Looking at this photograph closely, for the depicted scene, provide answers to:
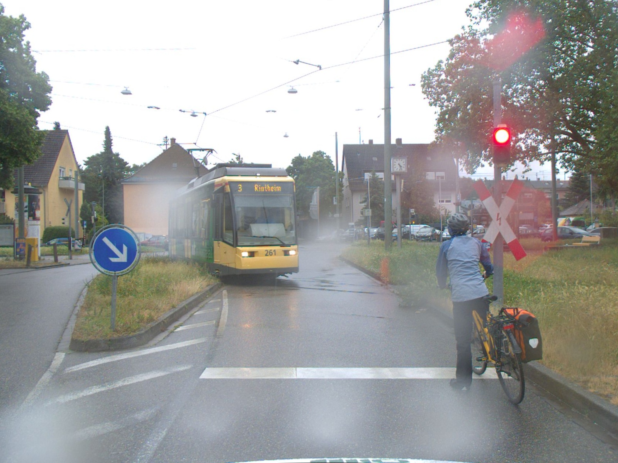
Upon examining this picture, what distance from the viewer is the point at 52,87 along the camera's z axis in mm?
29744

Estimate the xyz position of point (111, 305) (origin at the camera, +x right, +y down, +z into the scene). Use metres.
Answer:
(-3.40, 1.22, 10.89)

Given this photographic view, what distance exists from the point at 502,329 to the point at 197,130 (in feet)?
16.9

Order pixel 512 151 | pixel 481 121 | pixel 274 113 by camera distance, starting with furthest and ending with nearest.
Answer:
pixel 512 151, pixel 481 121, pixel 274 113

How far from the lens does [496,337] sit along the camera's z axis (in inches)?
230

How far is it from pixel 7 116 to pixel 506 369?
90.5 feet

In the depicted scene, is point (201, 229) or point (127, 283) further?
point (127, 283)

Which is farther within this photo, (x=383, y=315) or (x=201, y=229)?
(x=383, y=315)

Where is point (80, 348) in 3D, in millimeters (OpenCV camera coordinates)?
(-3035, 1490, 8396)

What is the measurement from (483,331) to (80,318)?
704 centimetres

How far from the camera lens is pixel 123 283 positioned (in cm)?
1326

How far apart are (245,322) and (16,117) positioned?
22847 millimetres

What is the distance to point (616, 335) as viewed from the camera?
698 centimetres

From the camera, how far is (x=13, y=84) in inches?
1170

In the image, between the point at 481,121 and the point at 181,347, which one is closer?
the point at 181,347

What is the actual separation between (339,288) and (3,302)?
8.96 metres

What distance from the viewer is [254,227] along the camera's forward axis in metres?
17.7

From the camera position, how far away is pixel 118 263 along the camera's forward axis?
8.69 meters

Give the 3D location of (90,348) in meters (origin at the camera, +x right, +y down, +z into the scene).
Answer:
(-2.93, 1.50, 8.47)

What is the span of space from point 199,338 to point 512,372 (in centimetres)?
472

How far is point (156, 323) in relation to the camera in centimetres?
889

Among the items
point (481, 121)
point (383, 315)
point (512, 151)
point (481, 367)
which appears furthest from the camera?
point (512, 151)

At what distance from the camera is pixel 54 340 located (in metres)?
8.46
